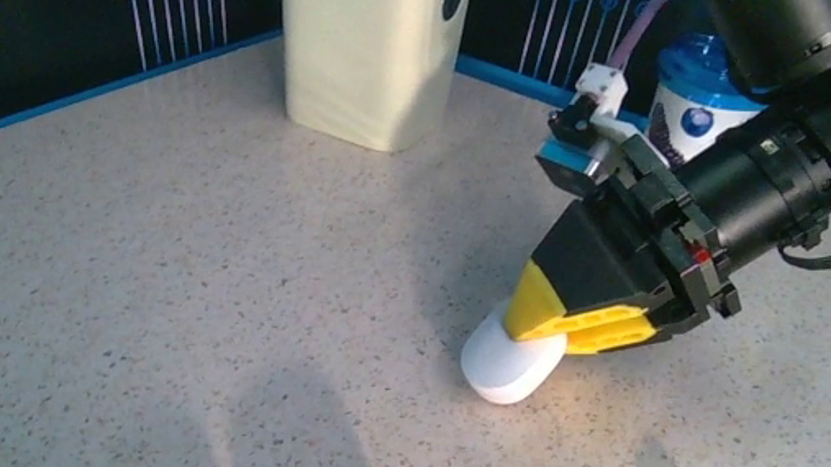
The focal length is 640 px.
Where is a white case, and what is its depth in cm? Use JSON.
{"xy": [371, 41], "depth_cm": 47.0}
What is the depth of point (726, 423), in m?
0.345
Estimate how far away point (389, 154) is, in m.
0.528
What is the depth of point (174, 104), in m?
0.551
